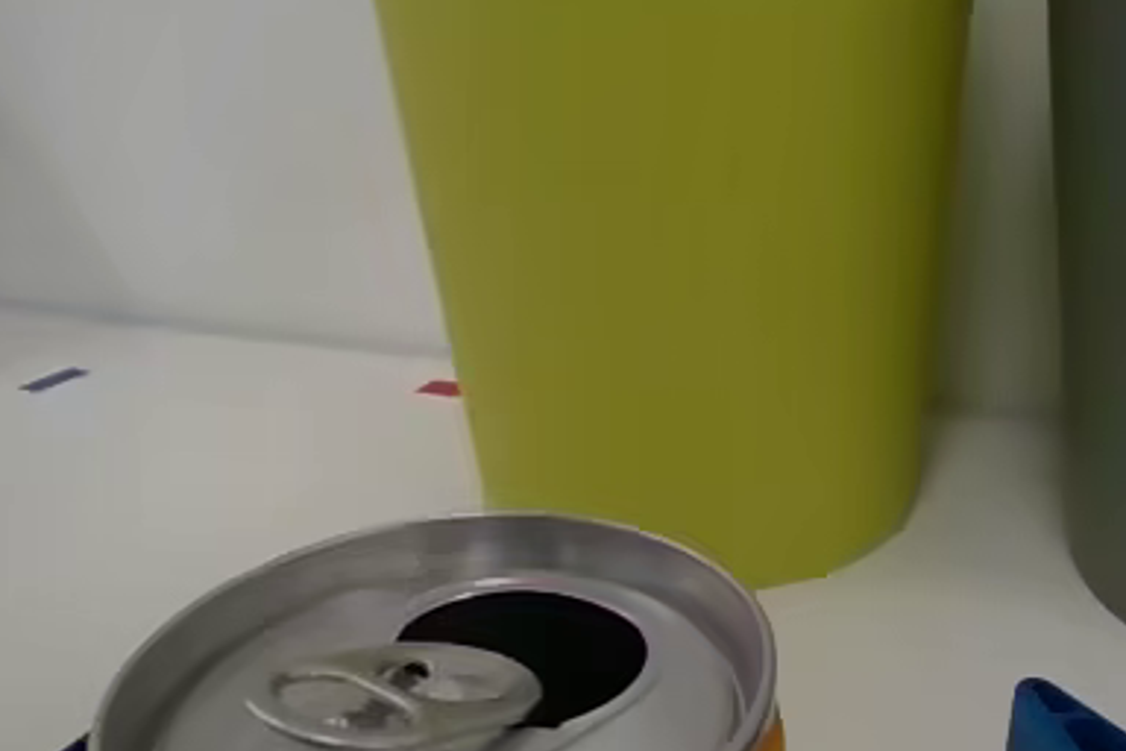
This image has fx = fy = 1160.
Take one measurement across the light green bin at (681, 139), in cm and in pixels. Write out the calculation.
True span ≈ 16.3 cm
Opposite edges: (422, 199), (951, 165)
Span in the image = √((951 - 422)² + (199 - 165)²) = 530 px
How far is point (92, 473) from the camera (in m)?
0.516
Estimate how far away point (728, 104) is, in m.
0.300
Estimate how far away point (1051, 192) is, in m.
0.437
